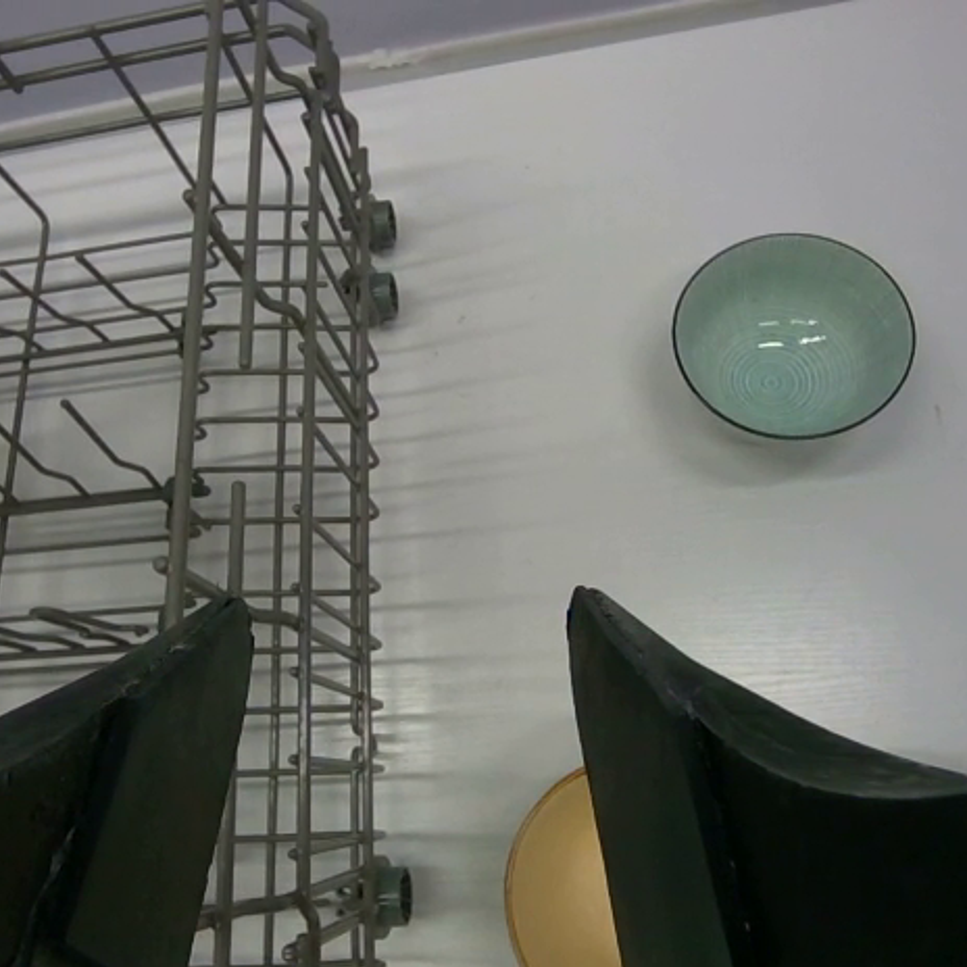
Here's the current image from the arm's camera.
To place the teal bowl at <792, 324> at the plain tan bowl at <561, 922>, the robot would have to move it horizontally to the left in the image.
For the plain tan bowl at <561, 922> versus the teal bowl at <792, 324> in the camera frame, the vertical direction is down.
